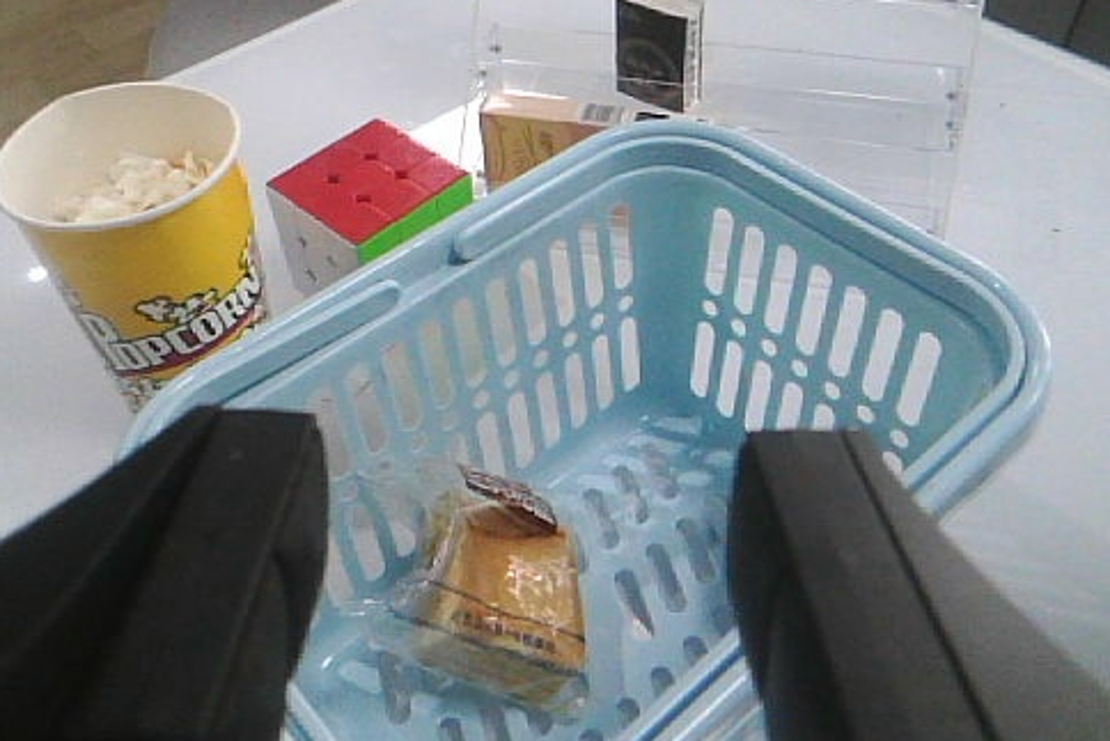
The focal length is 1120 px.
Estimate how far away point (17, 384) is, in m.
0.688
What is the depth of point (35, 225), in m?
0.525
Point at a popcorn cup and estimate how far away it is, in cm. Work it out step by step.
Location: (161, 281)
Endpoints: (54, 281), (237, 162)
Size in pixels = sqrt((237 - 54)^2 + (281 - 162)^2) = 218 px
Actual size ≈ 10.7 cm
Depth = focal length * actual size / size in pixels = 1120 * 10.7 / 218 = 55.0 cm
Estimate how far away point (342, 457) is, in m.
0.490
